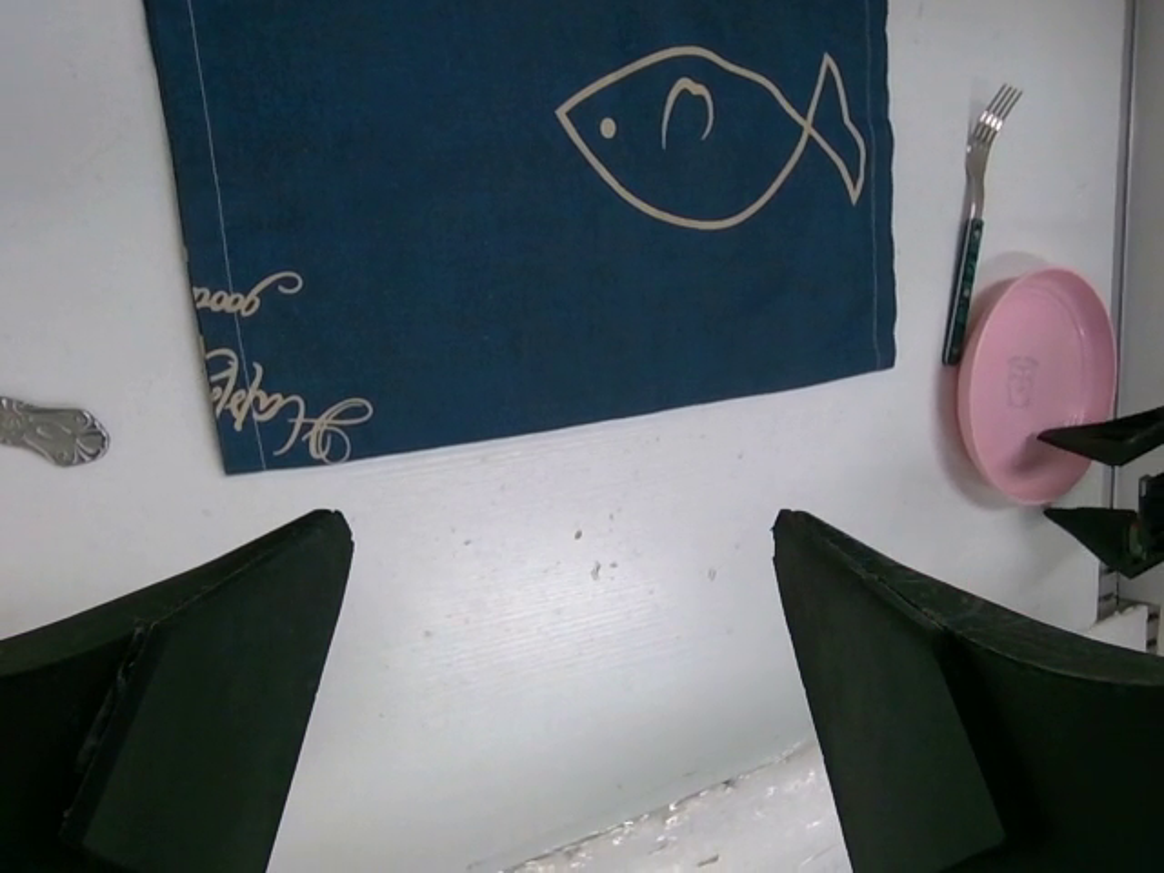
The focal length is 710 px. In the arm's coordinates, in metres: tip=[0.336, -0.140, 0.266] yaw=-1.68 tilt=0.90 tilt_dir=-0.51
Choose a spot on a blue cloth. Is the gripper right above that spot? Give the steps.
Blue cloth: pixel (475, 219)
Spot straight below the gripper: (368, 444)
Gap right in the picture ≈ 0.060 m
Gap up in the picture ≈ 0.120 m
Picture right, in the arm's axes = (cos(yaw), sin(yaw)) = (cos(-1.68), sin(-1.68)) = (-0.109, -0.994)
Picture up, in the arm's axes = (-sin(yaw), cos(yaw)) = (0.994, -0.109)
Move = gap right × picture right + gap up × picture up = 0.060 × (-0.109, -0.994) + 0.120 × (0.994, -0.109) = (0.113, -0.073) m
Goal = tip + move = (0.336, -0.140) + (0.113, -0.073) = (0.449, -0.213) m
Length of the move = √(0.113² + (-0.073)²) = 0.135 m
Lined up (within 0.02 m)? 0.135 ≥ 0.02, so no
